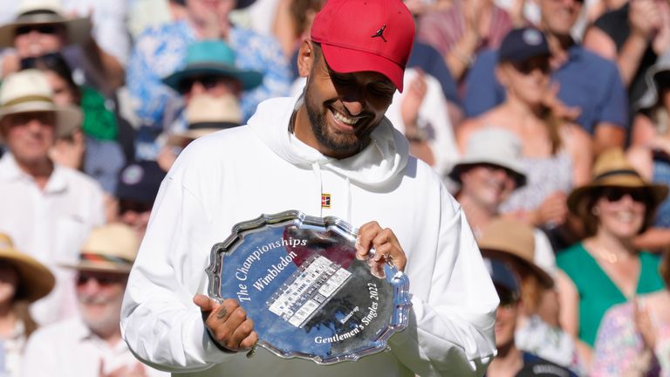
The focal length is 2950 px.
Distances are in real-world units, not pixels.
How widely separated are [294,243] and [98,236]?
23.8 ft

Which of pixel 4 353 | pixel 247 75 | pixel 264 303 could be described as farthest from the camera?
pixel 247 75

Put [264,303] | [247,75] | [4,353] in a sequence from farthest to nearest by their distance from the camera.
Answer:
[247,75], [4,353], [264,303]

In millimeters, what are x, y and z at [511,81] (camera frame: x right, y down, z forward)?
(1052, -636, 17547)

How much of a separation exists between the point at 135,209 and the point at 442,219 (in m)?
7.40

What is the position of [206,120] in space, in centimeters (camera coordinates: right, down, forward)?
(-69, -36, 1574)

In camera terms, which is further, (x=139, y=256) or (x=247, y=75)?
(x=247, y=75)

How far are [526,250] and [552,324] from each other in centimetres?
43

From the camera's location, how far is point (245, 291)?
282 inches

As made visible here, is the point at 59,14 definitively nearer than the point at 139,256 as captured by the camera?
No

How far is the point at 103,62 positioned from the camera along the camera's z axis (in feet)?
57.9

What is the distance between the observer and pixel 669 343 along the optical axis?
48.9 ft

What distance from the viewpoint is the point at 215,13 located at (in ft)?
56.6

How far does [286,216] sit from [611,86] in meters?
11.4

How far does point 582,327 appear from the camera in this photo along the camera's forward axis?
15.5 metres

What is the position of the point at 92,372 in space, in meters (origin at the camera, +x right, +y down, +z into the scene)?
(-1.10, 0.84, 13.42)

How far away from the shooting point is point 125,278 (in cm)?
1436

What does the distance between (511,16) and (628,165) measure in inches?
122

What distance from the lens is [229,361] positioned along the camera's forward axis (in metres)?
7.47

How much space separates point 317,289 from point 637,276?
912 centimetres

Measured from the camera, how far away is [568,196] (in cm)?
1656

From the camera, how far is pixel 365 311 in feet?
23.7
